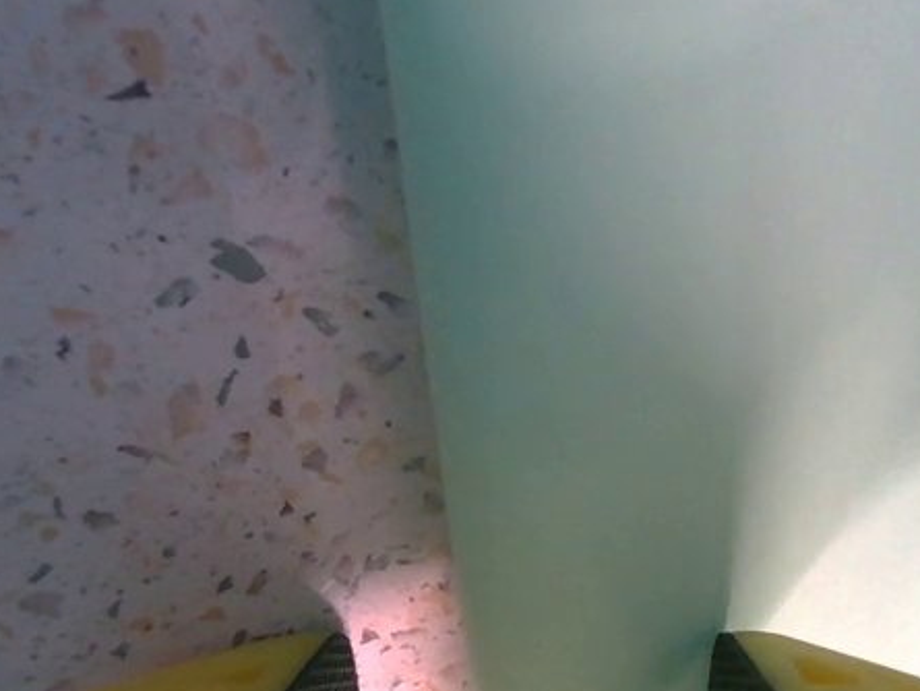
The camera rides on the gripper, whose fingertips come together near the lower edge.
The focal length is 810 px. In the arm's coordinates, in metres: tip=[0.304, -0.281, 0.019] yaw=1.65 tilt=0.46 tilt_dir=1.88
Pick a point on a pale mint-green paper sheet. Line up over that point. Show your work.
Pale mint-green paper sheet: pixel (720, 121)
Going straight down, the gripper lands at: (506, 638)
Offset right in the picture ≈ 0.026 m
Offset up in the picture ≈ 0.060 m
Picture right, in the arm's axes = (cos(yaw), sin(yaw)) = (cos(1.65), sin(1.65)) = (-0.079, 0.997)
Picture up, in the arm's axes = (-sin(yaw), cos(yaw)) = (-0.997, -0.079)
Move = offset right × picture right + offset up × picture up = 0.026 × (-0.079, 0.997) + 0.060 × (-0.997, -0.079) = (-0.062, 0.021) m
Target = tip + move = (0.304, -0.281) + (-0.062, 0.021) = (0.242, -0.260) m
Length of the move = √((-0.062)² + 0.021²) = 0.065 m
Already lined up (within 0.02 m)? 0.065 ≥ 0.02, so no
